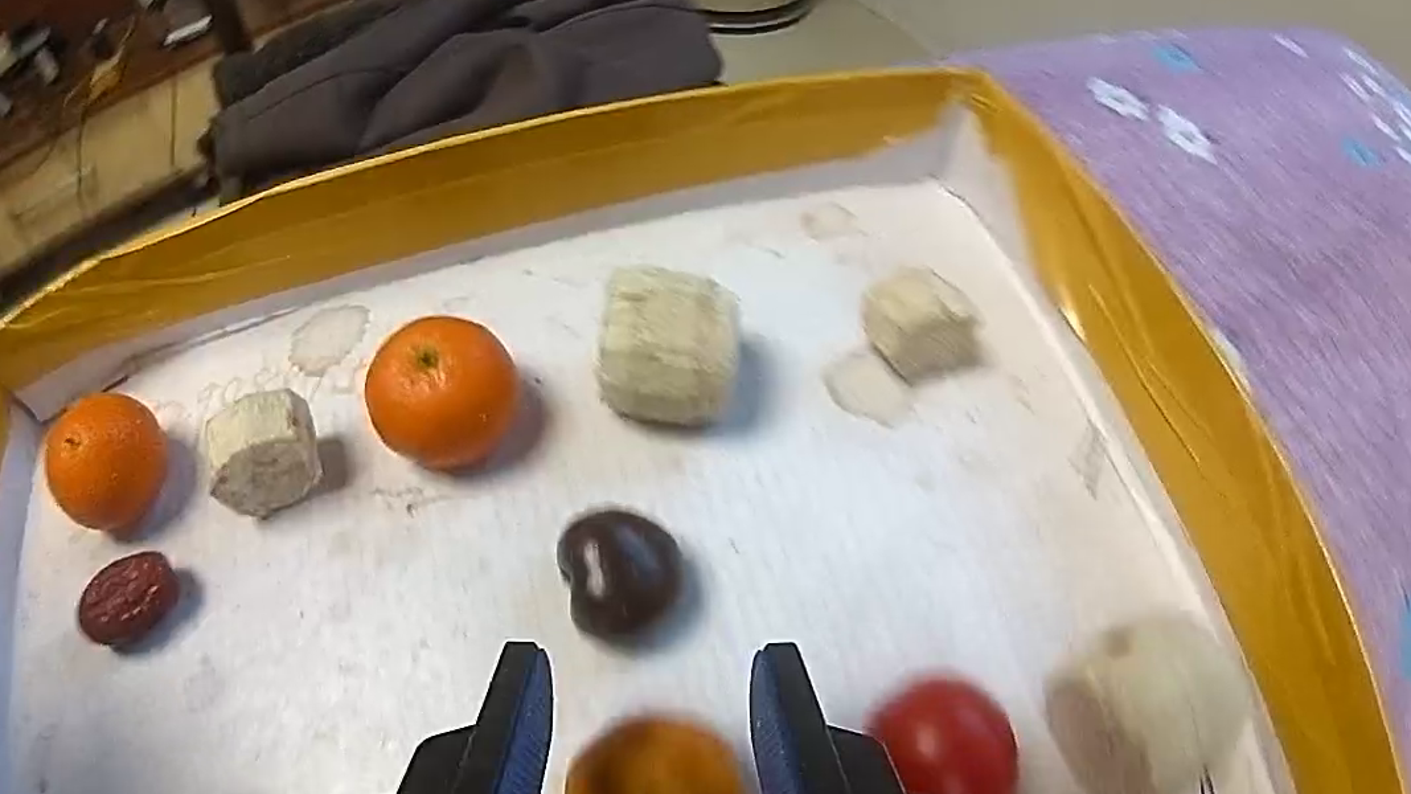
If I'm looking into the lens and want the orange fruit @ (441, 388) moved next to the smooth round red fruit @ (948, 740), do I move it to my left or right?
left

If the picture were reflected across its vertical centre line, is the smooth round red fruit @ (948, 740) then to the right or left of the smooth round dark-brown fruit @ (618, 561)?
left

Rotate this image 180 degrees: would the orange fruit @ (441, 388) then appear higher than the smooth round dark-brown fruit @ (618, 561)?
no

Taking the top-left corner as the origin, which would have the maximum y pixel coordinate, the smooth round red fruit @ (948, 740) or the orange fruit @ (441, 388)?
the smooth round red fruit

